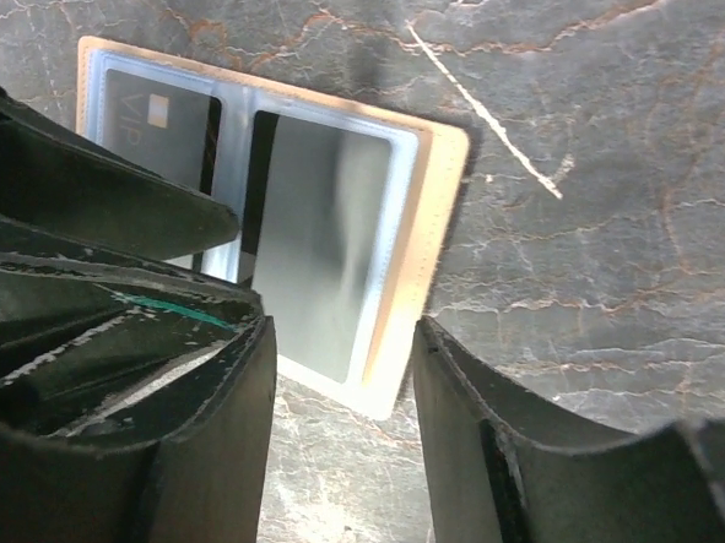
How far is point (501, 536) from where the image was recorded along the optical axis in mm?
66

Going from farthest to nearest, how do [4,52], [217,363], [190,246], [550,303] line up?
[4,52] → [190,246] → [550,303] → [217,363]

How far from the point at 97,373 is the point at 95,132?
0.410ft

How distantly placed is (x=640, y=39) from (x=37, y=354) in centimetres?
17.1

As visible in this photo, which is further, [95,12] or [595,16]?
[95,12]

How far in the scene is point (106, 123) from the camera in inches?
8.52

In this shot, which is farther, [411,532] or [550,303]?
[411,532]

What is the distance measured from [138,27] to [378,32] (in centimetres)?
9.9

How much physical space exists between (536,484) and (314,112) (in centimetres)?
14.9

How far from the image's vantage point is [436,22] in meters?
0.156

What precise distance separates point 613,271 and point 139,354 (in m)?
0.136

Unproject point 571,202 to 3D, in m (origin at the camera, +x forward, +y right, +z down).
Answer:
(0.154, 0.060, -0.020)

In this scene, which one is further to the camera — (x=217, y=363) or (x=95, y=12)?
(x=95, y=12)

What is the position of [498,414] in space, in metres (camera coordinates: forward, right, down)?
(0.080, 0.020, 0.022)

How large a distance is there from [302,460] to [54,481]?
18.6 centimetres

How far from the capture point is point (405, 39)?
0.161 metres

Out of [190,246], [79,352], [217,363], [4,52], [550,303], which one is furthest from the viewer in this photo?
[4,52]

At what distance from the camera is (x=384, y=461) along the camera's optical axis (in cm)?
20.3

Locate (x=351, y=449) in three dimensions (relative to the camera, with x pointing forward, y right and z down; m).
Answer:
(0.208, -0.004, 0.070)

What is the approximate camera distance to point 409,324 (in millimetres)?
184

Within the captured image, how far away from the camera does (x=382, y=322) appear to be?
18.8 centimetres

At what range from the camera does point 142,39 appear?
0.652ft

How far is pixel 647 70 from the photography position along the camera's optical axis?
0.455ft
